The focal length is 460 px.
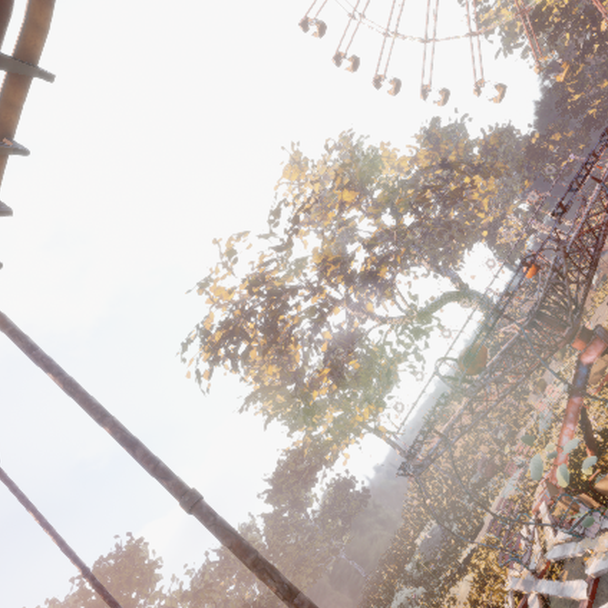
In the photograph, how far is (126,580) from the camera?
53603mm

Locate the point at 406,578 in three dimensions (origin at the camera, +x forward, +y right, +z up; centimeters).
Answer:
(3084, 688, -1801)

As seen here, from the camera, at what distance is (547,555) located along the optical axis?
945 centimetres

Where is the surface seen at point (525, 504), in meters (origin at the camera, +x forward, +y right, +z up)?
(15.85, 7.70, -6.86)

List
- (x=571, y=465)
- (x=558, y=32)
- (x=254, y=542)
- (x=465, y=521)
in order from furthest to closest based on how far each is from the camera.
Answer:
(x=254, y=542), (x=558, y=32), (x=465, y=521), (x=571, y=465)

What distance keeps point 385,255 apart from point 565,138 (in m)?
35.3

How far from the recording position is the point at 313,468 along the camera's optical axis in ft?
200

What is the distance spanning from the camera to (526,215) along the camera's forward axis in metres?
65.7

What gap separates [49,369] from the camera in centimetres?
549

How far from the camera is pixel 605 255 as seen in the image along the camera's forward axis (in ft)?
115

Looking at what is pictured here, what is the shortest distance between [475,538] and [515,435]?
9.12 metres

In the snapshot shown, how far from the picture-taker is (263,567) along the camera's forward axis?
4314 millimetres

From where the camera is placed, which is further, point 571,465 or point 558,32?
point 558,32

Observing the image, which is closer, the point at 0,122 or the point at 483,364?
the point at 0,122

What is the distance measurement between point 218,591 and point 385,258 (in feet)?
164

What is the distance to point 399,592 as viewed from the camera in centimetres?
2929

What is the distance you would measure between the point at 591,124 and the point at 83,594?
79.9 m

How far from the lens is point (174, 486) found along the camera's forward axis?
15.5 feet

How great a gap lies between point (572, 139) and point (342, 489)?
192 ft

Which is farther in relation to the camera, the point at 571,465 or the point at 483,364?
the point at 571,465

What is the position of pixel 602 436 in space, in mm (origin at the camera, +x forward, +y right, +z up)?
(11513, 7642, -3349)

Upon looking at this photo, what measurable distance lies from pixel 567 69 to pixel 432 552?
129ft

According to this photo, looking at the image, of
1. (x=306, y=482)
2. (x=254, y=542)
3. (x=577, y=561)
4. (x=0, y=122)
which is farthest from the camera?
(x=254, y=542)
